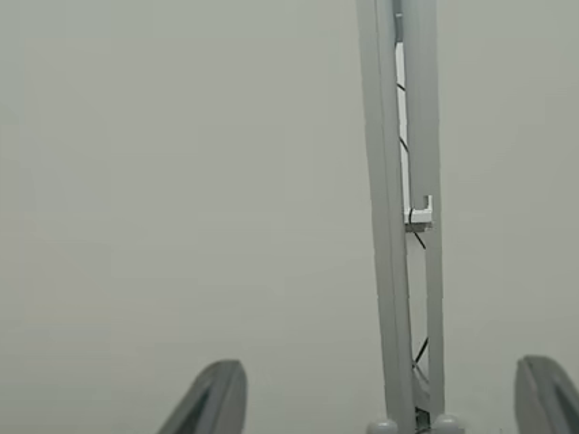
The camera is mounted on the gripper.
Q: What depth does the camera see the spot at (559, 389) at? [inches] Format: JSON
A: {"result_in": 3.5}
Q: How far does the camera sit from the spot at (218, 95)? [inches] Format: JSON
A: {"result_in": 28.3}
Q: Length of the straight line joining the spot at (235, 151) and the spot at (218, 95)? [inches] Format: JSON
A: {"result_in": 2.2}
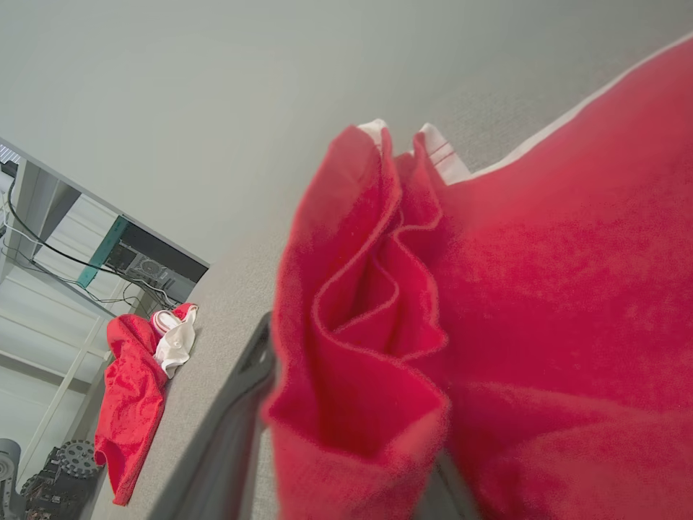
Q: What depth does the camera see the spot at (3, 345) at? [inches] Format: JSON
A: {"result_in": 66.5}
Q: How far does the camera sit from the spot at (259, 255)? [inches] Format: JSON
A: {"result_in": 15.5}
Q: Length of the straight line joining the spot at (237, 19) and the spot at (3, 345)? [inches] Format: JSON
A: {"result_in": 86.3}
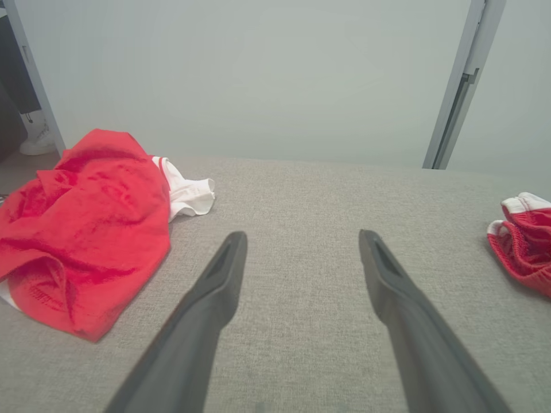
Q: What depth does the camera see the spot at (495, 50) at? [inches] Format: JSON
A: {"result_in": 22.5}
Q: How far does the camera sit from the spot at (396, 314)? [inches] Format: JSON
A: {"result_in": 2.7}
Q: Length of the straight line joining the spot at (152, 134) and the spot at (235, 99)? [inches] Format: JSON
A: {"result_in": 9.2}
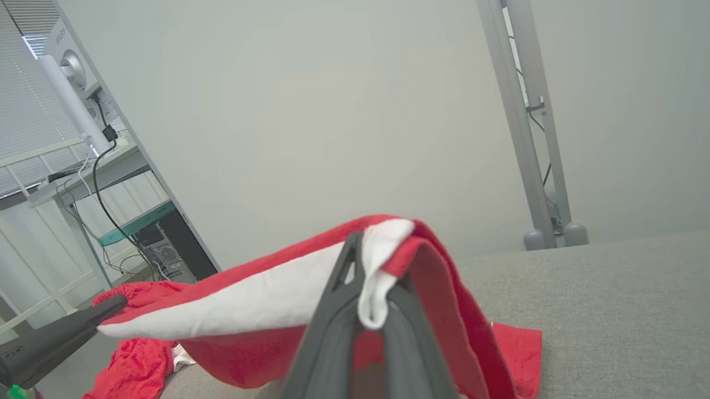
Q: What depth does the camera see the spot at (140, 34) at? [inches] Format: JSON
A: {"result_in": 32.4}
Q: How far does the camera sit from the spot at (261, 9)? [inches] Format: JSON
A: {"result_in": 26.9}
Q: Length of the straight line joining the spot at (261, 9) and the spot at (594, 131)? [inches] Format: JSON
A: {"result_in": 26.3}
